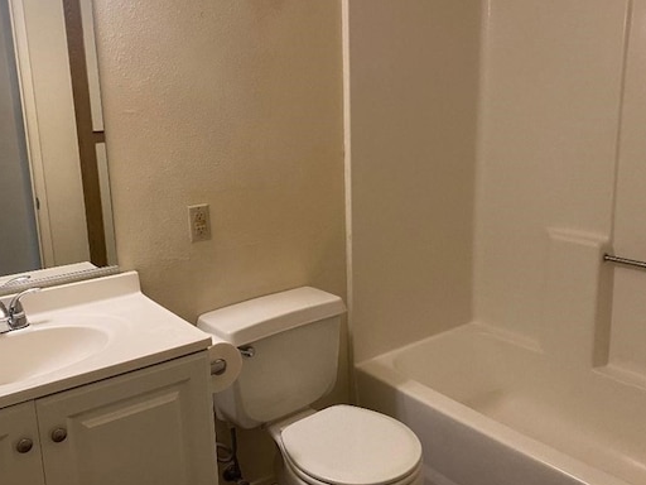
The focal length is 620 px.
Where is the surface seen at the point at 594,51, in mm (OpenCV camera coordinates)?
(948, -667, 2139)

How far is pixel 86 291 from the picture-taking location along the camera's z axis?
1.74m

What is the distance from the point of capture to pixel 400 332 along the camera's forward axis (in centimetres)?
248

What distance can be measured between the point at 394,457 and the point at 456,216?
115 centimetres

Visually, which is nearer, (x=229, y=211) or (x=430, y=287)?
(x=229, y=211)

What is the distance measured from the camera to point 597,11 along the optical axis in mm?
2109

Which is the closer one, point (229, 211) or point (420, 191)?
point (229, 211)

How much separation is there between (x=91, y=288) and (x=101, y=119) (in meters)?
0.47

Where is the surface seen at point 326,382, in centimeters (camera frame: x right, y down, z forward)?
(1, 47, 211)

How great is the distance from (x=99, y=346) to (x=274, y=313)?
55 centimetres

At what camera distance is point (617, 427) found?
2.24 meters

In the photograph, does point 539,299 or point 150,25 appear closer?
point 150,25

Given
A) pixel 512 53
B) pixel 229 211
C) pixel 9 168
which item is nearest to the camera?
pixel 9 168

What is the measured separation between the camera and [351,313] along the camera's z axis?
7.60 feet

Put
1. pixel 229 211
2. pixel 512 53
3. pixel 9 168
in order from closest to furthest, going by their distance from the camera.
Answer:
pixel 9 168 < pixel 229 211 < pixel 512 53

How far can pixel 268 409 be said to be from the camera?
197cm

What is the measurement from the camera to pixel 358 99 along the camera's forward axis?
2153 millimetres

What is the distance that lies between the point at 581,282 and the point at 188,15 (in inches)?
64.4

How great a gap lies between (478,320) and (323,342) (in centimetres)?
96

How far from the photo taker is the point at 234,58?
1891 mm

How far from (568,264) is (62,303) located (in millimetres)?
1737

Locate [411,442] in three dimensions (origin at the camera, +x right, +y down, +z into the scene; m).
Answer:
(0.25, 0.56, 1.78)

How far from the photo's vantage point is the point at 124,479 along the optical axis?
1435 mm
